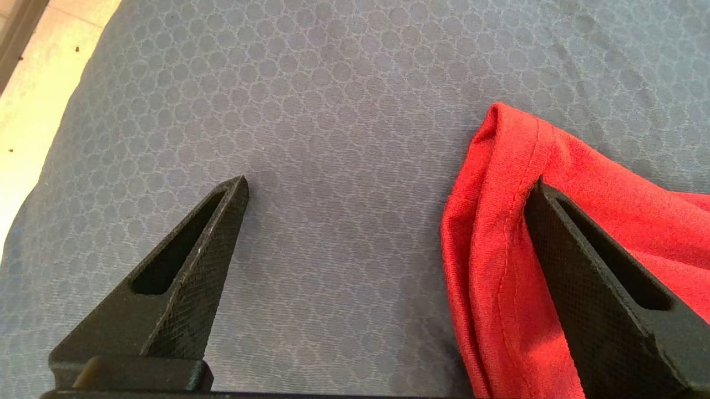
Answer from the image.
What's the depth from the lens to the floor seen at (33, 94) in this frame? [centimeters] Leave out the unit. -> 79.7
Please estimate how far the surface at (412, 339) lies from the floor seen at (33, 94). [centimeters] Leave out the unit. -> 104.2
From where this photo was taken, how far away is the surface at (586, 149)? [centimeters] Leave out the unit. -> 10.6
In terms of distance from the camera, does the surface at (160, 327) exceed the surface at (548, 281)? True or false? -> false
